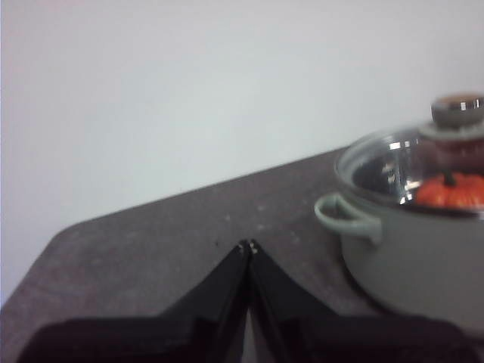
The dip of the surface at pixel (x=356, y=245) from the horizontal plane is 89 degrees.
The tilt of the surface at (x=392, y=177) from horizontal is 77 degrees.
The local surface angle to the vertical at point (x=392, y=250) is 2 degrees.
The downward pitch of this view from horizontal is 21 degrees.
